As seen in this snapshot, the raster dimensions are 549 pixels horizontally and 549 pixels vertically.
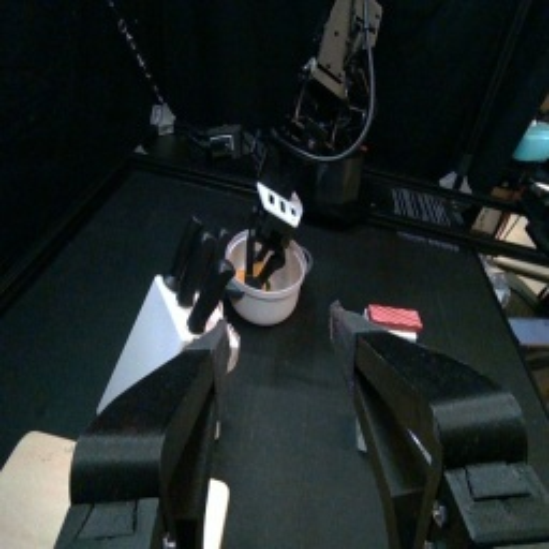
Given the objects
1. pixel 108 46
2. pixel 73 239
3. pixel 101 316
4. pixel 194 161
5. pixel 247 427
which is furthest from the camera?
pixel 194 161

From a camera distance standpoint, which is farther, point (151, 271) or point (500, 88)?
point (500, 88)

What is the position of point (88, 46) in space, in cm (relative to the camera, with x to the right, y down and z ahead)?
(-34.2, -31.9, 61.1)

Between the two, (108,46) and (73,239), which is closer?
(73,239)

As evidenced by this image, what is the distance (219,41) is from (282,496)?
77.0 centimetres

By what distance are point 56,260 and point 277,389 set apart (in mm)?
383

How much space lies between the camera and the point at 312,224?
68.1 centimetres

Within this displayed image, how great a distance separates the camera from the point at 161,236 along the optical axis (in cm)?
59.8

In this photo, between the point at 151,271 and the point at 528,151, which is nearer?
the point at 151,271

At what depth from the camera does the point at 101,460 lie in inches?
2.73

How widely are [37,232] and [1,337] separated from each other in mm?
160

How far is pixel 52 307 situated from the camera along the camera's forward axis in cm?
47.0

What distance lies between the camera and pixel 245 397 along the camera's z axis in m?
0.42

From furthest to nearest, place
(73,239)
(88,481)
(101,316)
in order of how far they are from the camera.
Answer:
(73,239), (101,316), (88,481)

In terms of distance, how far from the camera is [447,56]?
0.75m

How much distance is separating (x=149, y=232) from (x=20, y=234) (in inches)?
7.40

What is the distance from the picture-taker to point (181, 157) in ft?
2.67

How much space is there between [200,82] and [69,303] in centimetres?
58.0

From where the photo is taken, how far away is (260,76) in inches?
33.39

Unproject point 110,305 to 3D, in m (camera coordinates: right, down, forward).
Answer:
(-0.240, 0.031, 0.486)

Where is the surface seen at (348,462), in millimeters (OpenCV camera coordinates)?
(84, 160, 387)

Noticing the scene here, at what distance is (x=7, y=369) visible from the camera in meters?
0.40

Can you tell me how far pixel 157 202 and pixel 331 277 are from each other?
356mm
